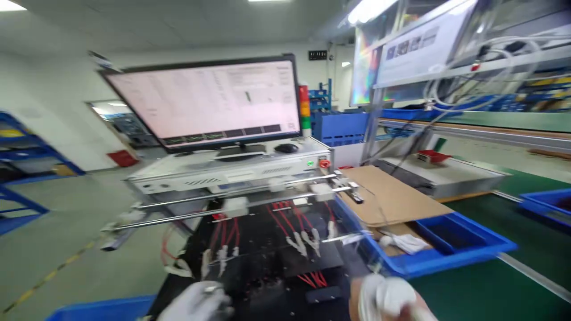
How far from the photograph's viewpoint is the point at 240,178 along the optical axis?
1.523 ft

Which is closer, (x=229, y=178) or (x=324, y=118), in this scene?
(x=229, y=178)

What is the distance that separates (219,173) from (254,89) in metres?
0.365

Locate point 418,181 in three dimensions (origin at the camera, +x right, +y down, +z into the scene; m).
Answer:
(0.734, 0.132, 0.787)

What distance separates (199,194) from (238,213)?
528mm

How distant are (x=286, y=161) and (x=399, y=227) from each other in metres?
0.575

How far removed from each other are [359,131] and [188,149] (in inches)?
39.88

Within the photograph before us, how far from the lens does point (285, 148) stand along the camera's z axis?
530 millimetres

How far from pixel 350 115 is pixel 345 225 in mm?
809

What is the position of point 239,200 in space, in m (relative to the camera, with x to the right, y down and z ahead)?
(-0.135, 0.135, 0.388)

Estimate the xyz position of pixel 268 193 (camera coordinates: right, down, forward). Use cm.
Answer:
(-10.1, 20.5, 71.6)

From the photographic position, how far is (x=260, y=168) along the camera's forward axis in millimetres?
470

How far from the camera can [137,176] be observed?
45.4 cm

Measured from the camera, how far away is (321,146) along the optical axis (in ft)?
1.823

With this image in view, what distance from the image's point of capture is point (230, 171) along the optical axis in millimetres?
461

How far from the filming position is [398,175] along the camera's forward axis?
0.888 metres

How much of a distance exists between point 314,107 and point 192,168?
4.225 meters

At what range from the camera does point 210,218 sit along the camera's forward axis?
0.672 m

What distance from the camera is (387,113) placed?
0.787 metres
